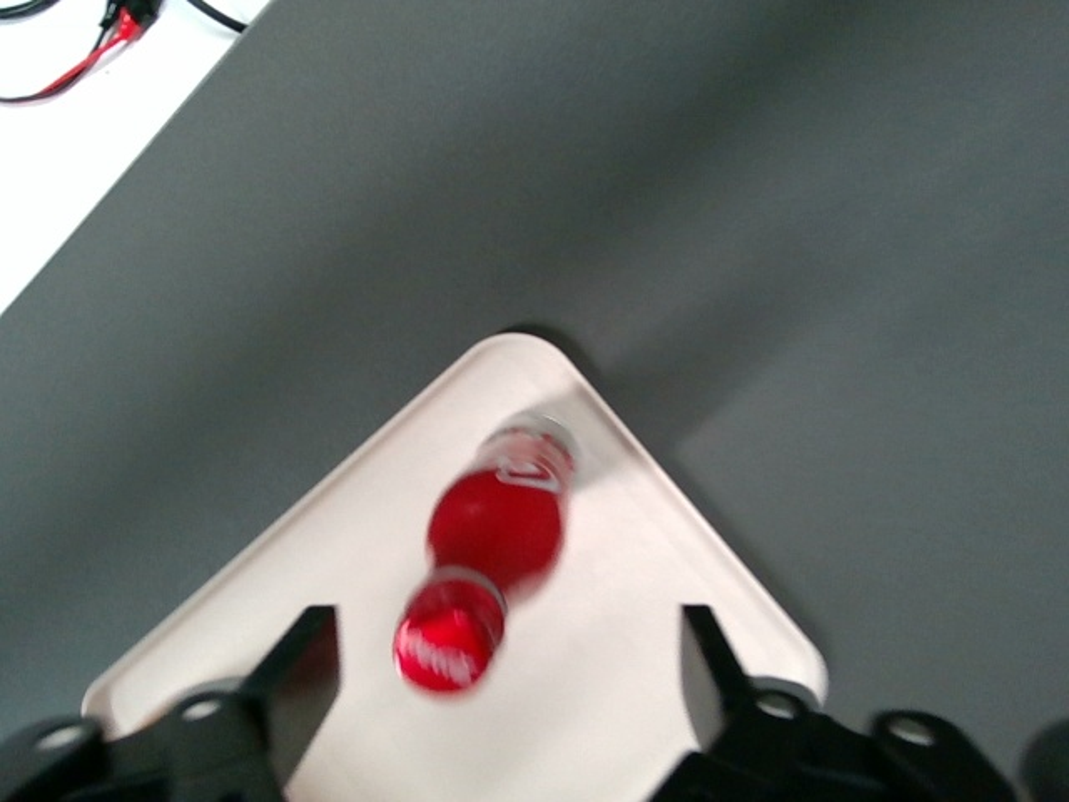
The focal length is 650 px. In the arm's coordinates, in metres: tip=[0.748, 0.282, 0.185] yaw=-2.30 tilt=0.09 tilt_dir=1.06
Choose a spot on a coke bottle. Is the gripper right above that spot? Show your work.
Coke bottle: at (490, 552)
Going straight down, the gripper lands at: (530, 531)
Offset right in the image ≈ -0.011 m
Offset up in the image ≈ -0.002 m
Image right, in the arm's axes = (cos(yaw), sin(yaw)) = (cos(-2.30), sin(-2.30)) = (-0.666, -0.746)
Image up, in the arm's axes = (-sin(yaw), cos(yaw)) = (0.746, -0.666)
Move = offset right * image right + offset up * image up = -0.011 * (-0.666, -0.746) + (-0.002) * (0.746, -0.666) = (0.006, 0.010) m
New position = tip + move = (0.748, 0.282) + (0.006, 0.010) = (0.754, 0.292) m
Distance to move = sqrt(0.006^2 + 0.010^2) = 0.012 m
Lined up (within 0.02 m)? 0.012 < 0.02, so yes
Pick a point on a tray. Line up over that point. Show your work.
Tray: at (735, 577)
Going straight down, the gripper lands at: (530, 531)
Offset right in the image ≈ 0.095 m
Offset up in the image ≈ -0.071 m
Image right, in the arm's axes = (cos(yaw), sin(yaw)) = (cos(-2.30), sin(-2.30)) = (-0.666, -0.746)
Image up, in the arm's axes = (-sin(yaw), cos(yaw)) = (0.746, -0.666)
Move = offset right * image right + offset up * image up = 0.095 * (-0.666, -0.746) + (-0.071) * (0.746, -0.666) = (-0.116, -0.024) m
New position = tip + move = (0.748, 0.282) + (-0.116, -0.024) = (0.632, 0.258) m
Distance to move = sqrt((-0.116)^2 + (-0.024)^2) = 0.118 m
Already lined up (within 0.02 m)? 0.118 >= 0.02, so no
